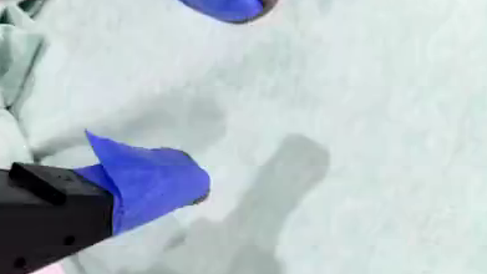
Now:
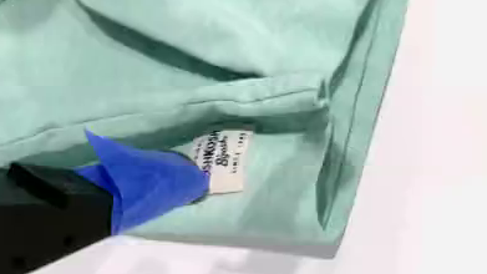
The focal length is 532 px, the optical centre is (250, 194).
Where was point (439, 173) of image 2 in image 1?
out of view
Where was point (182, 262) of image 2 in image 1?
out of view
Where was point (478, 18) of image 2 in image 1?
out of view
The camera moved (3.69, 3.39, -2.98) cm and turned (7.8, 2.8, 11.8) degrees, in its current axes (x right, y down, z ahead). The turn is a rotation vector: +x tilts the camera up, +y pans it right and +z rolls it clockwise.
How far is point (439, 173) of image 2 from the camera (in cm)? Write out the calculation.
Match in image 1: out of view, so can't triangulate
Depth ~ 13.4 cm
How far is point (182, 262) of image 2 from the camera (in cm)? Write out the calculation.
Match in image 1: out of view, so can't triangulate
Depth ~ 16.3 cm
